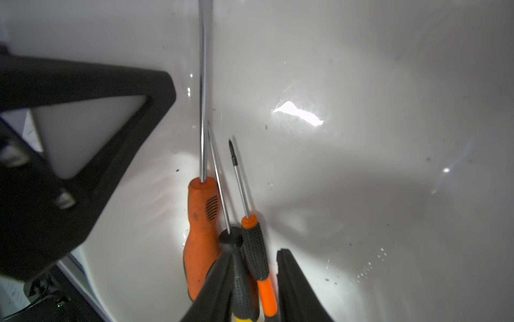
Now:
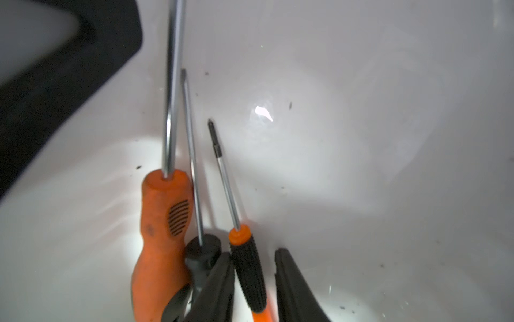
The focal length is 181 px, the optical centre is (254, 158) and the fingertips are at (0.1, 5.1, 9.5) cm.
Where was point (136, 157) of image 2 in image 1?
[175, 164]
